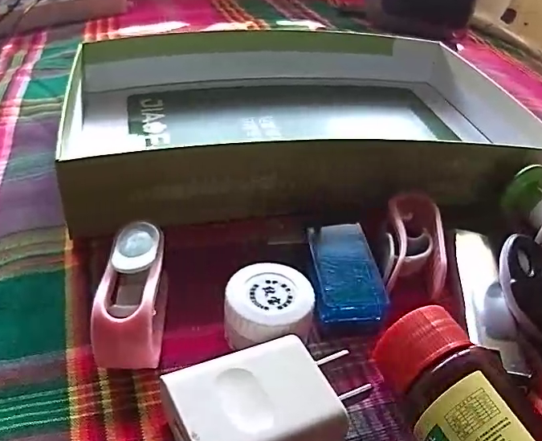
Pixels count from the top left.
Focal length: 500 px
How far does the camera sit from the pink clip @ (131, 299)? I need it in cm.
14.2
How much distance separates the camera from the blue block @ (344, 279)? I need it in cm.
16.0
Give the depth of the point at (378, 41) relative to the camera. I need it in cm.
31.8
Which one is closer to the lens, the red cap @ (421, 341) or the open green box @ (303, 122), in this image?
red cap
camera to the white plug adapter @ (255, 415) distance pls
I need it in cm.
11.1
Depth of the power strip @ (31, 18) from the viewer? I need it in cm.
42.2
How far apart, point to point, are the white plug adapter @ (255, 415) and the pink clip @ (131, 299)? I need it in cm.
5.5
